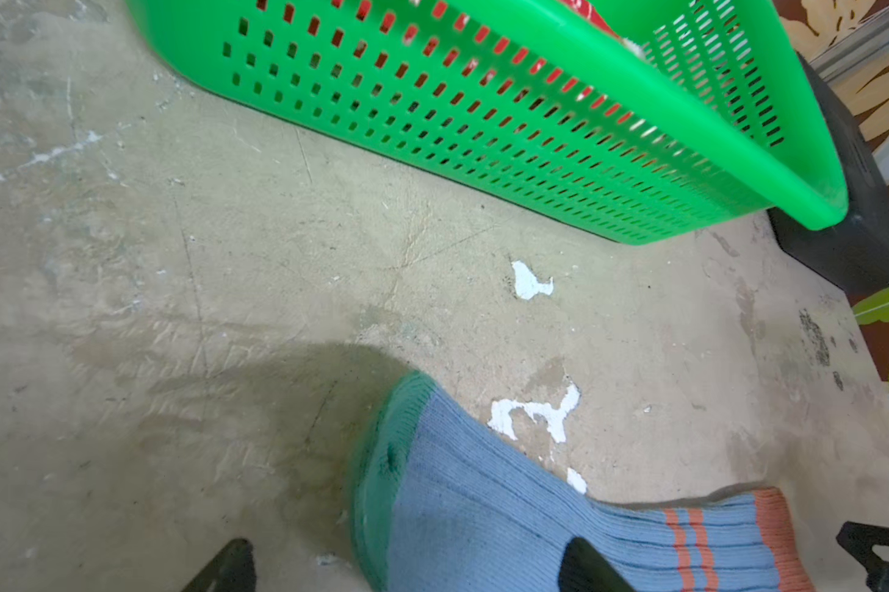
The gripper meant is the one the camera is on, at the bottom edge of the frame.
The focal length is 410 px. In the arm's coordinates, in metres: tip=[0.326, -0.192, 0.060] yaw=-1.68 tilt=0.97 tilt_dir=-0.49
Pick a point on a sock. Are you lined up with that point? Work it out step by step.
Sock: pixel (464, 522)
Spot straight below the gripper: (351, 553)
Offset right in the image ≈ 0.044 m
Offset up in the image ≈ 0.008 m
Image right, in the arm's axes = (cos(yaw), sin(yaw)) = (cos(-1.68), sin(-1.68)) = (-0.109, -0.994)
Image up, in the arm's axes = (-sin(yaw), cos(yaw)) = (0.994, -0.109)
Move = offset right × image right + offset up × image up = 0.044 × (-0.109, -0.994) + 0.008 × (0.994, -0.109) = (0.003, -0.045) m
New position = tip + move = (0.326, -0.192) + (0.003, -0.045) = (0.329, -0.237) m
Length of the move = √(0.003² + (-0.045)²) = 0.045 m
Lined up (within 0.02 m)? 0.045 ≥ 0.02, so no
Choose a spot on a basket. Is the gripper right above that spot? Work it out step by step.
Basket: pixel (448, 70)
Spot straight below the gripper: (351, 553)
Offset right in the image ≈ 0.001 m
Offset up in the image ≈ 0.135 m
Image right, in the arm's axes = (cos(yaw), sin(yaw)) = (cos(-1.68), sin(-1.68)) = (-0.109, -0.994)
Image up, in the arm's axes = (-sin(yaw), cos(yaw)) = (0.994, -0.109)
Move = offset right × image right + offset up × image up = 0.001 × (-0.109, -0.994) + 0.135 × (0.994, -0.109) = (0.134, -0.016) m
New position = tip + move = (0.326, -0.192) + (0.134, -0.016) = (0.460, -0.208) m
Length of the move = √(0.134² + (-0.016)²) = 0.135 m
Lined up (within 0.02 m)? 0.135 ≥ 0.02, so no
